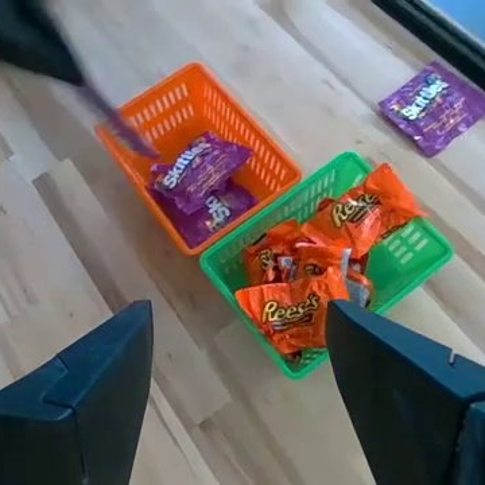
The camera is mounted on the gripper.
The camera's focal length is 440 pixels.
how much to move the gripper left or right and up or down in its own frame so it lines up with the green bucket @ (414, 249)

right 15.0 centimetres and down 6.8 centimetres

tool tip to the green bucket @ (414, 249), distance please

27.8 centimetres

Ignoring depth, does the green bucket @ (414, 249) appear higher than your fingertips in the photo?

yes

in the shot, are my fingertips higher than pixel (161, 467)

yes

